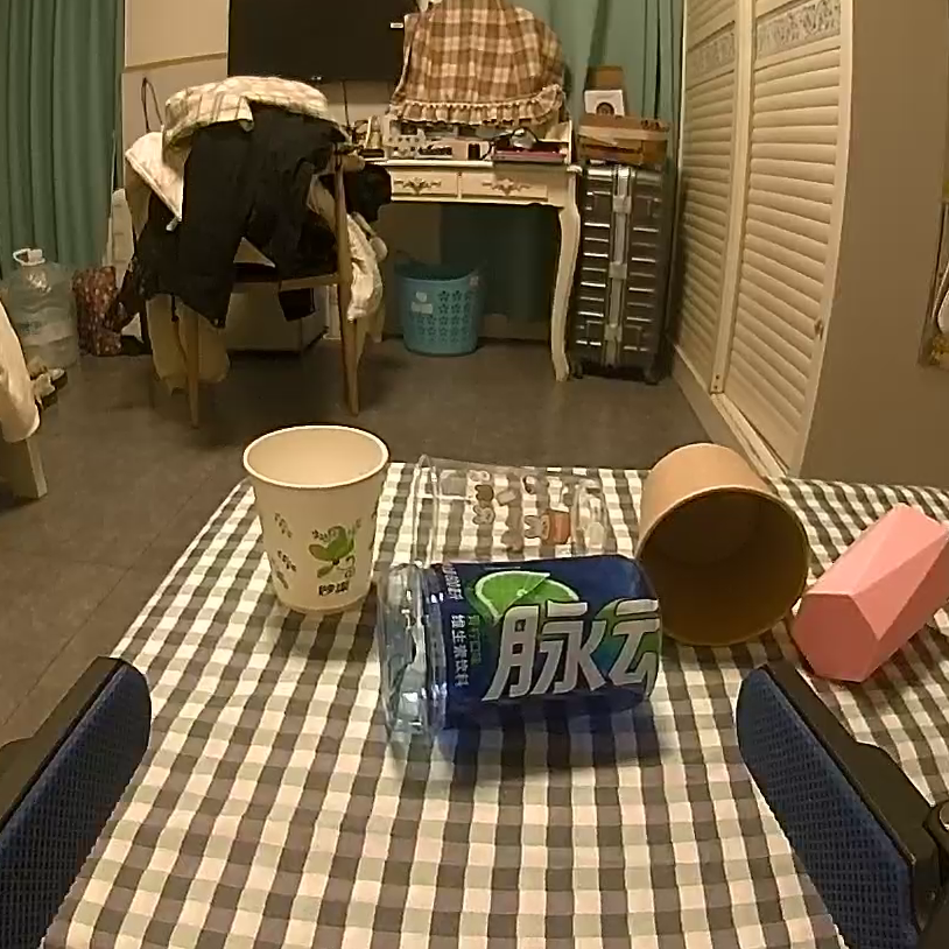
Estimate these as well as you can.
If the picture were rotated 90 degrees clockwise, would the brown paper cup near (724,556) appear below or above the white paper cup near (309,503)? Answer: below
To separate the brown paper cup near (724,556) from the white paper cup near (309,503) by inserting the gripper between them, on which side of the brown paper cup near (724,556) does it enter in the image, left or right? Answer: left
